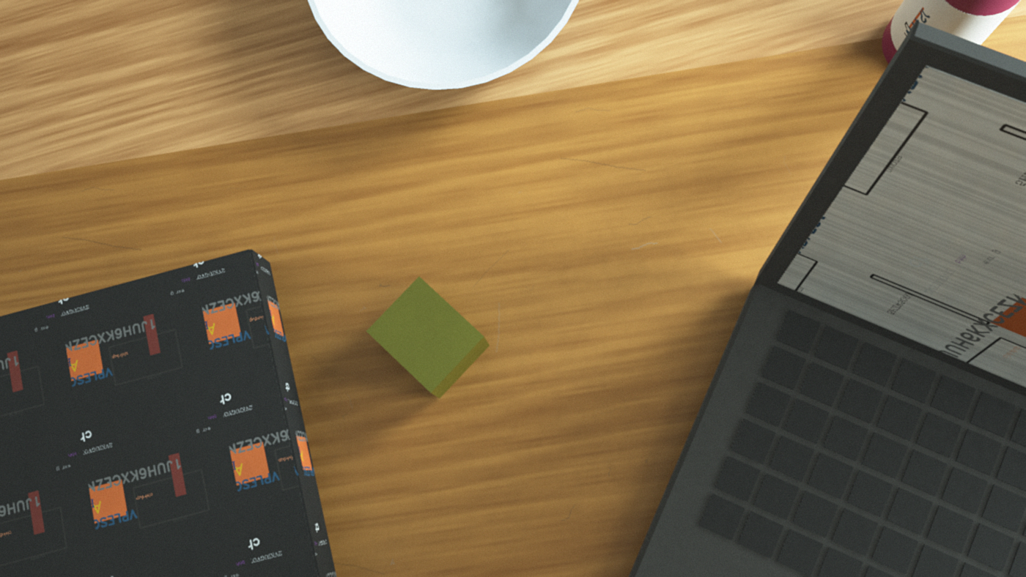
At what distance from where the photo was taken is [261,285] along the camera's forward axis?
0.477 metres

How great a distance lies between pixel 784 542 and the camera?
1.470 feet

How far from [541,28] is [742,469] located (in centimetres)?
24.0

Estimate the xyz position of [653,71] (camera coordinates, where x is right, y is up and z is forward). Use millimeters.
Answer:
(73, 114, 511)

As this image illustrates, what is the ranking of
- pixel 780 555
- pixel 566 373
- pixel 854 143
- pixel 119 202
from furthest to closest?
pixel 119 202, pixel 566 373, pixel 780 555, pixel 854 143

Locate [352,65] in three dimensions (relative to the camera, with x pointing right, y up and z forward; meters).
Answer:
(-0.086, 0.119, 0.523)

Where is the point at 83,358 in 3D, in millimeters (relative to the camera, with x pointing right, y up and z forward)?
(-206, -34, 469)

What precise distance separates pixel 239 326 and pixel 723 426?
23.5 centimetres

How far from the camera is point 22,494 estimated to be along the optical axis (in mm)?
458

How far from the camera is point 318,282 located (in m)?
0.500

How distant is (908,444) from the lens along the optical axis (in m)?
0.454

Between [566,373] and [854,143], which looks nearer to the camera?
[854,143]

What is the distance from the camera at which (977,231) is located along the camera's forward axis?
1.212ft

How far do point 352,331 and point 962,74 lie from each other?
0.303 m

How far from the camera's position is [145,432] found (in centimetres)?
46.0

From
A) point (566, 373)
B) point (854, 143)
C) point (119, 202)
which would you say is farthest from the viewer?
point (119, 202)

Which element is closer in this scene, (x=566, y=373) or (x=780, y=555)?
(x=780, y=555)

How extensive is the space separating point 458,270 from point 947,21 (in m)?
0.256

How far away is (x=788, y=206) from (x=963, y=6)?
4.71 inches

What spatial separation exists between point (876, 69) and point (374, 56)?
258 millimetres

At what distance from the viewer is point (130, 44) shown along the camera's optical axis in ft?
1.753

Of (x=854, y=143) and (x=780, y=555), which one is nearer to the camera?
(x=854, y=143)

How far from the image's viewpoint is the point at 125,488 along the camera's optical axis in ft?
1.494
